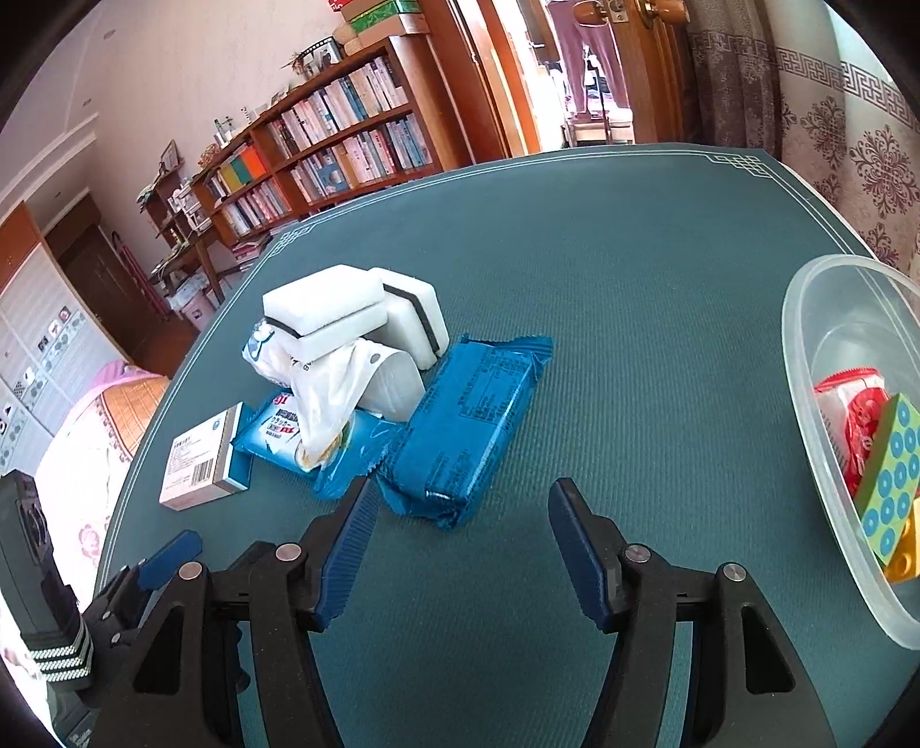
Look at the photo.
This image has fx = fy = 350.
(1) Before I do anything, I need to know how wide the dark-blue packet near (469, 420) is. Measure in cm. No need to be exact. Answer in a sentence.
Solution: To grasp the dark-blue packet near (469, 420), the gripper must open about 4 cm.
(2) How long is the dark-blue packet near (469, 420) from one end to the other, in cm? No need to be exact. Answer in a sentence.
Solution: The estimate for the length of the dark-blue packet near (469, 420) is 9 cm.
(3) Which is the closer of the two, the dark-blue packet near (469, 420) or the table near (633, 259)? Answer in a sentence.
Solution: Between the dark-blue packet near (469, 420) and the table near (633, 259), the one that comes first in depth is the dark-blue packet.
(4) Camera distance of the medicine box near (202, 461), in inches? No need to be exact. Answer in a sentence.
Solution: The z-distance from the camera to the medicine box near (202, 461) is 8 in.
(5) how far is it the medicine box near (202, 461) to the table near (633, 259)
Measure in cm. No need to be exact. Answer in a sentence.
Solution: The straight-line distance between the medicine box near (202, 461) and the table near (633, 259) is 33 cm.
